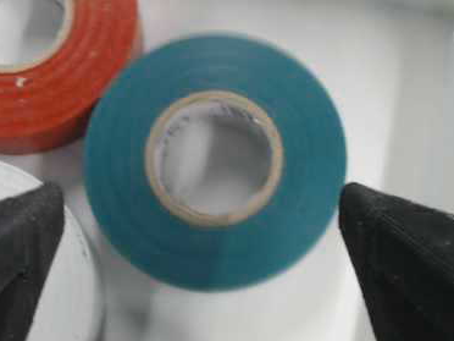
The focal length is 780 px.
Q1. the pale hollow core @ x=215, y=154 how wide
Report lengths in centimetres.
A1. 3.6 centimetres.

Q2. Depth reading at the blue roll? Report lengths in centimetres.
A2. 20.4 centimetres.

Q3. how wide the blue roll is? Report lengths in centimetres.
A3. 7.0 centimetres.

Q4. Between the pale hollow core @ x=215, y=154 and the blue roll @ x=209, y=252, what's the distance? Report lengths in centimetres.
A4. 3.0 centimetres.

